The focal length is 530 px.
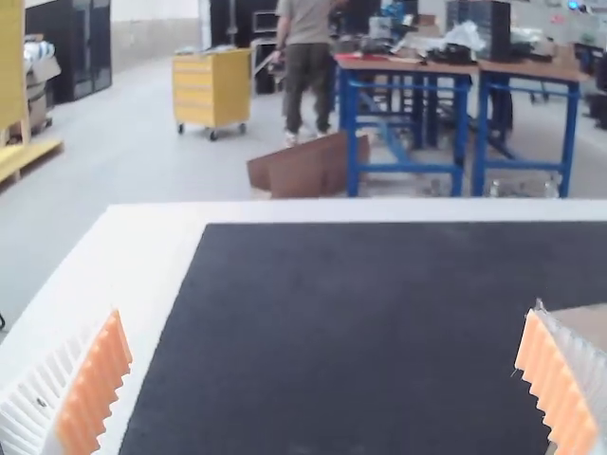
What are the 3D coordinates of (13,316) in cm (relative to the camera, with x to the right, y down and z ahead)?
(-141.8, 35.8, 193.6)

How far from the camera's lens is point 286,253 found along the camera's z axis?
864 mm

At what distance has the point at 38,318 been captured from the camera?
65.8 centimetres

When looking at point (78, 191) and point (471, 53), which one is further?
point (78, 191)

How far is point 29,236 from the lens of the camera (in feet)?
8.946

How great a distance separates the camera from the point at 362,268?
2.669 ft

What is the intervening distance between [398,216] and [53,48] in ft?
20.407

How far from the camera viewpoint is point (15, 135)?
4555 millimetres

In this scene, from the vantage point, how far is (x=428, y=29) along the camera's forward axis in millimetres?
3785

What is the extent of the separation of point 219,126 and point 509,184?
2.735m

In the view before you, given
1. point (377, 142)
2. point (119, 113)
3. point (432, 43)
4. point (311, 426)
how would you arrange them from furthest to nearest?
1. point (119, 113)
2. point (377, 142)
3. point (432, 43)
4. point (311, 426)

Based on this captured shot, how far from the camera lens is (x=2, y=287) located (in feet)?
7.064

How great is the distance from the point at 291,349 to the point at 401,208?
52.0 cm

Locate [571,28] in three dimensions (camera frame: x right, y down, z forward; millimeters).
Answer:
(3291, -2804, 5781)

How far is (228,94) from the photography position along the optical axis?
4.706 meters

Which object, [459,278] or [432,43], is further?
[432,43]

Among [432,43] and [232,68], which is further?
[232,68]

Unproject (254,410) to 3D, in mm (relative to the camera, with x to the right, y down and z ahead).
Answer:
(-76, 182, 517)

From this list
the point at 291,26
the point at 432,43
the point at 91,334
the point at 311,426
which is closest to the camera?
the point at 91,334

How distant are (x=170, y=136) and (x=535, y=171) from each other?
3.385m

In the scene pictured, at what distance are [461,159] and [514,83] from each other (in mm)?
764

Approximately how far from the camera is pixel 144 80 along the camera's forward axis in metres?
7.382

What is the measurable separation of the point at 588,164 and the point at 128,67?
671.2 cm
